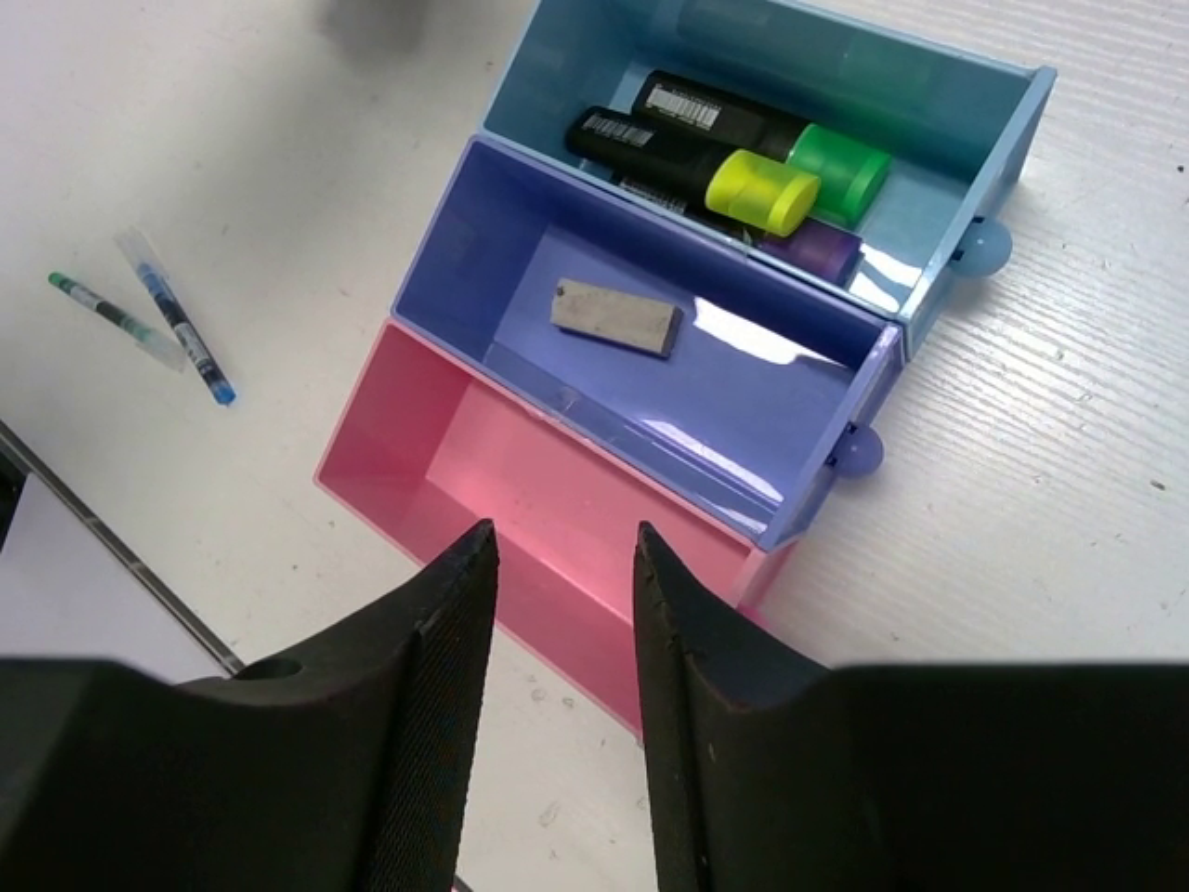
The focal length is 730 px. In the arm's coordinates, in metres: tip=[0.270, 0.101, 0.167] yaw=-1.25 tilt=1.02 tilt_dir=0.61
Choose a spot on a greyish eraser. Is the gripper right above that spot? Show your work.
Greyish eraser: pixel (617, 316)
Where the gripper would land: (739, 523)
Error right in the image: about -0.047 m
Error up in the image: about 0.084 m
Image right, in the arm's axes = (cos(yaw), sin(yaw)) = (cos(-1.25), sin(-1.25)) = (0.315, -0.949)
Image up, in the arm's axes = (-sin(yaw), cos(yaw)) = (0.949, 0.315)
Move = error right * image right + error up * image up = -0.047 * (0.315, -0.949) + 0.084 * (0.949, 0.315) = (0.065, 0.071) m
Goal = tip + move = (0.270, 0.101) + (0.065, 0.071) = (0.335, 0.172) m
Distance to move = sqrt(0.065^2 + 0.071^2) = 0.096 m
Lined up (within 0.02 m)? 0.096 >= 0.02, so no
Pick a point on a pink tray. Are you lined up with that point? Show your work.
Pink tray: pixel (435, 450)
Where the gripper would land: (739, 523)
Error right in the image: about -0.142 m
Error up in the image: about 0.031 m
Image right, in the arm's axes = (cos(yaw), sin(yaw)) = (cos(-1.25), sin(-1.25)) = (0.315, -0.949)
Image up, in the arm's axes = (-sin(yaw), cos(yaw)) = (0.949, 0.315)
Move = error right * image right + error up * image up = -0.142 * (0.315, -0.949) + 0.031 * (0.949, 0.315) = (-0.015, 0.145) m
Goal = tip + move = (0.270, 0.101) + (-0.015, 0.145) = (0.255, 0.246) m
Distance to move = sqrt((-0.015)^2 + 0.145^2) = 0.146 m
Lined up (within 0.02 m)? 0.146 >= 0.02, so no
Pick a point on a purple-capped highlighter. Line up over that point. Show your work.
Purple-capped highlighter: pixel (820, 249)
Where the gripper would land: (739, 523)
Error right in the image: about 0.035 m
Error up in the image: about 0.100 m
Image right, in the arm's axes = (cos(yaw), sin(yaw)) = (cos(-1.25), sin(-1.25)) = (0.315, -0.949)
Image up, in the arm's axes = (-sin(yaw), cos(yaw)) = (0.949, 0.315)
Move = error right * image right + error up * image up = 0.035 * (0.315, -0.949) + 0.100 * (0.949, 0.315) = (0.106, -0.002) m
Goal = tip + move = (0.270, 0.101) + (0.106, -0.002) = (0.376, 0.099) m
Distance to move = sqrt(0.106^2 + (-0.002)^2) = 0.106 m
Lined up before the move (within 0.02 m)? 0.106 >= 0.02, so no
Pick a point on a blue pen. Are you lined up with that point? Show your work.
Blue pen: pixel (134, 246)
Where the gripper would land: (739, 523)
Error right in the image: about -0.381 m
Error up in the image: about 0.167 m
Image right, in the arm's axes = (cos(yaw), sin(yaw)) = (cos(-1.25), sin(-1.25)) = (0.315, -0.949)
Image up, in the arm's axes = (-sin(yaw), cos(yaw)) = (0.949, 0.315)
Move = error right * image right + error up * image up = -0.381 * (0.315, -0.949) + 0.167 * (0.949, 0.315) = (0.038, 0.414) m
Goal = tip + move = (0.270, 0.101) + (0.038, 0.414) = (0.308, 0.515) m
Distance to move = sqrt(0.038^2 + 0.414^2) = 0.416 m
Lined up (within 0.02 m)? 0.416 >= 0.02, so no
